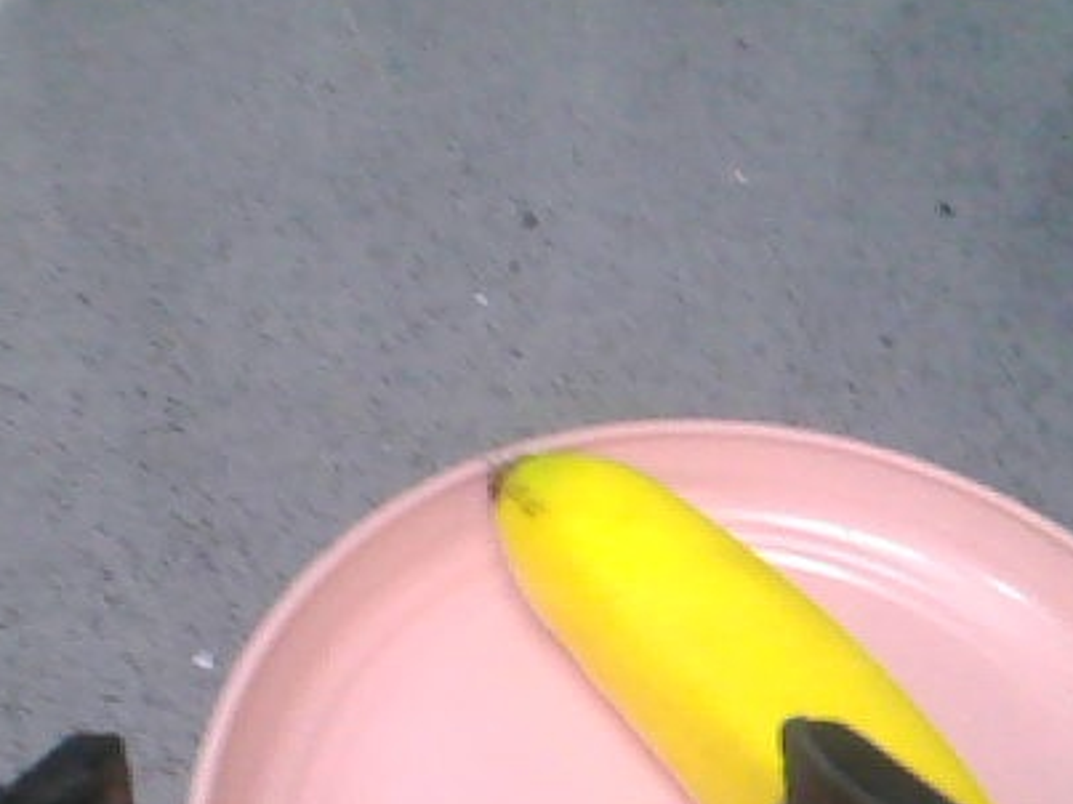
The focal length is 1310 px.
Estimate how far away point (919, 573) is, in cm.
29.2
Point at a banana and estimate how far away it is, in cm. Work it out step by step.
Location: (677, 621)
Endpoints: (638, 733), (809, 597)
Size in pixels = sqrt((809 - 638)^2 + (733 - 597)^2) = 218 px
Actual size: about 4.2 cm
Distance from the camera = focal length * actual size / size in pixels = 1310 * 4.2 / 218 = 25.2 cm
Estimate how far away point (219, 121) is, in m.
0.454
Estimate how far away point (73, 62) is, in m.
0.482
